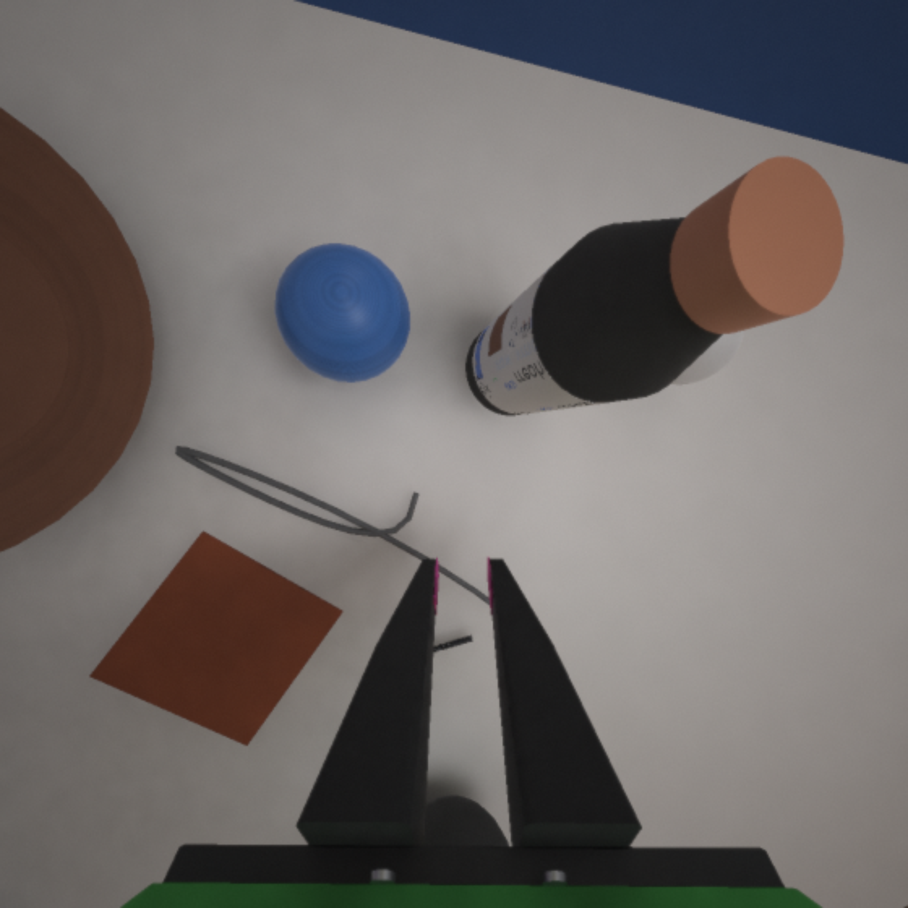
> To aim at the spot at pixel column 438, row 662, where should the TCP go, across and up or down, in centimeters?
left by 1.3, down by 8.8
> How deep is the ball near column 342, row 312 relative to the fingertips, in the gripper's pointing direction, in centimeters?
2.8
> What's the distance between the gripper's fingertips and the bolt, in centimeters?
7.5
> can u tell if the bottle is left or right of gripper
right
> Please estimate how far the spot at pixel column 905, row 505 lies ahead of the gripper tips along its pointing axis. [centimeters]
12.9
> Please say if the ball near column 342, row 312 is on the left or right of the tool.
left
